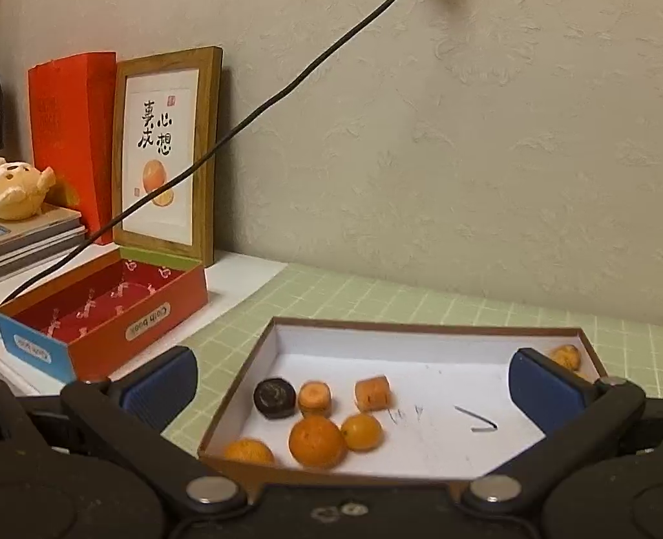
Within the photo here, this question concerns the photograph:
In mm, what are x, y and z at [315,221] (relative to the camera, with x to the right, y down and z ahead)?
(-26, -73, 746)

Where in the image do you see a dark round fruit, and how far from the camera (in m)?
[274,396], 0.420 m

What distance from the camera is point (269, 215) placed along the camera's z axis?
2.563 ft

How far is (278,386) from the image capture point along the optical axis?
0.430 meters

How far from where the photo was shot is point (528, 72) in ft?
1.720

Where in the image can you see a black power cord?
(302,76)

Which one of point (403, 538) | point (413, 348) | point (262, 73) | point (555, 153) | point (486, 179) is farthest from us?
point (262, 73)

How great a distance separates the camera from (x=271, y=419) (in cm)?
42.3

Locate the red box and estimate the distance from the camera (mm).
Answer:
(121, 316), 491 mm

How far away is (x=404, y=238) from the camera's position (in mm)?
685

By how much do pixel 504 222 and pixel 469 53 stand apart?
8.91 inches

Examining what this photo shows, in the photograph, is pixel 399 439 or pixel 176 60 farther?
pixel 176 60

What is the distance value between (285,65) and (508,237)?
1.343ft

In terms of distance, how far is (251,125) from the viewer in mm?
738

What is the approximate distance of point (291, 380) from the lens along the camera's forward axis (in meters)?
0.481

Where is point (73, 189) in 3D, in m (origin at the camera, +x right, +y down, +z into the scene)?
(-0.519, -0.151, 0.858)

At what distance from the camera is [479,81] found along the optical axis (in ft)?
1.829

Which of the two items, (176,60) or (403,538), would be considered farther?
(176,60)

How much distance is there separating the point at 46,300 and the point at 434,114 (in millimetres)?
577

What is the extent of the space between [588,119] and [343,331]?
38.9 centimetres

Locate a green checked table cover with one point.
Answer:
(496, 316)
